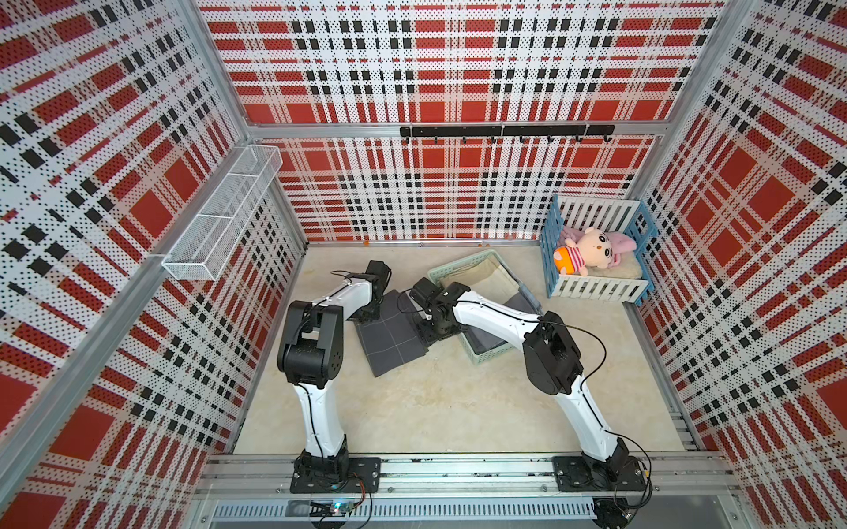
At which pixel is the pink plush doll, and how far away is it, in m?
(582, 249), 0.987 m
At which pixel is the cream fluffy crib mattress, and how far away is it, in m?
(628, 266), 1.049 m
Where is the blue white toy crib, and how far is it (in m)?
(633, 216), 1.113 m
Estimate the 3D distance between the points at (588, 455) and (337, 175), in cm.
102.7
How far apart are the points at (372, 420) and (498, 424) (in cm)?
32.4
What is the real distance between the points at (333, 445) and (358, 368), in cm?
29.6
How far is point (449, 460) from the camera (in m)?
0.781
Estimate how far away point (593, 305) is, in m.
1.060
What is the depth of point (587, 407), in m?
0.608
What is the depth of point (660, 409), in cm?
85.7
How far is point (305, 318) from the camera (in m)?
0.582
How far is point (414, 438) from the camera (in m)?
0.811
